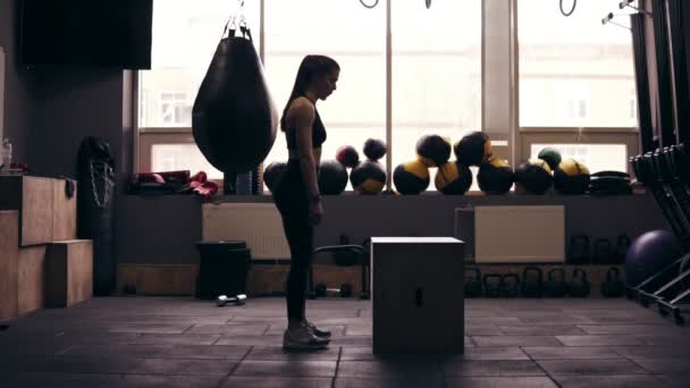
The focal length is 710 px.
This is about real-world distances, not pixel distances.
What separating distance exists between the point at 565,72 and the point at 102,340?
4.61m

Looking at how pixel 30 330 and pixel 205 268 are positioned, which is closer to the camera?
pixel 30 330

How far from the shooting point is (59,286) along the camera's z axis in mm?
5133

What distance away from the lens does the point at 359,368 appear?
3.11 metres

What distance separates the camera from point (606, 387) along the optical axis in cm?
274

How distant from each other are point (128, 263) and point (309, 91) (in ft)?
10.9

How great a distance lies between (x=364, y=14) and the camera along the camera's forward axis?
647cm

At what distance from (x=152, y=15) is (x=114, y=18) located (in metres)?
0.32

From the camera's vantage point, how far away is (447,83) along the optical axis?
21.1ft

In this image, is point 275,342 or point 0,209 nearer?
point 275,342

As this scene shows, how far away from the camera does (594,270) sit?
596 cm

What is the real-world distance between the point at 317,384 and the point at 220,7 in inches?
180

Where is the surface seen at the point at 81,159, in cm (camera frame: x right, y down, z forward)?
(-216, -28, 585)

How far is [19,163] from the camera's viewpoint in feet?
18.8

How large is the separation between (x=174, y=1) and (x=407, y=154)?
101 inches

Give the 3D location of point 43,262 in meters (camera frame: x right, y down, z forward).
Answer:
(-2.15, 0.49, 5.11)

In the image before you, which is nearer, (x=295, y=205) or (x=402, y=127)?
(x=295, y=205)

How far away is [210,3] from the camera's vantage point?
652 centimetres

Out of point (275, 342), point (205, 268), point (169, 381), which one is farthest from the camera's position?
point (205, 268)

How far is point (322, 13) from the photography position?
6488 millimetres

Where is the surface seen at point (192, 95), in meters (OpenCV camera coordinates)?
(-1.38, -0.89, 6.45)

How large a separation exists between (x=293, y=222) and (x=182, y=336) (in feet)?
3.56

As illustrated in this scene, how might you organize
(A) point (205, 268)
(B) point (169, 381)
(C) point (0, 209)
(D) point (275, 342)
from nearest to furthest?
(B) point (169, 381), (D) point (275, 342), (C) point (0, 209), (A) point (205, 268)
